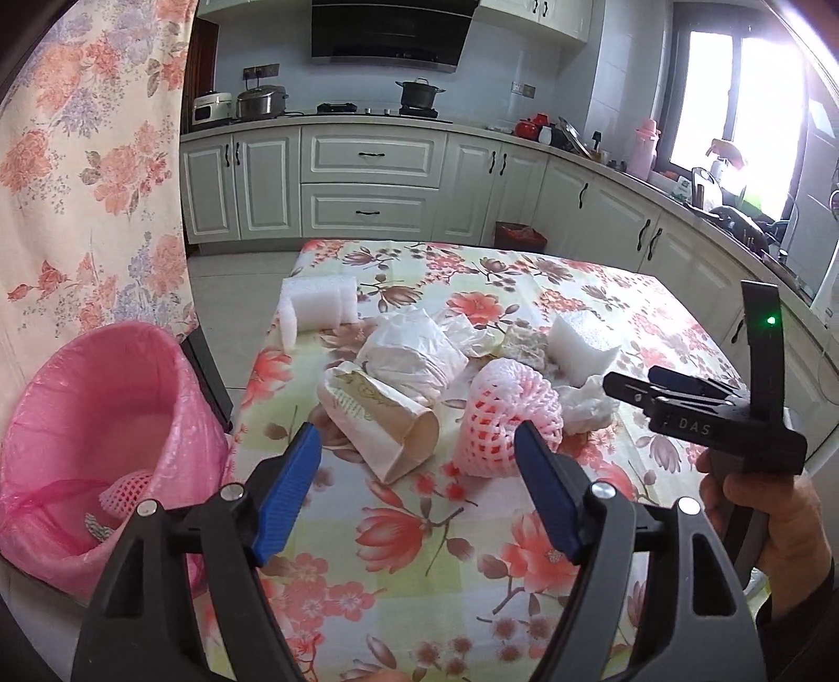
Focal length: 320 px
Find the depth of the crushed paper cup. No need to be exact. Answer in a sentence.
The camera's distance to the crushed paper cup comes out to 24 cm.
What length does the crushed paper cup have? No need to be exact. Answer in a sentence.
The longest visible dimension of the crushed paper cup is 10 cm.
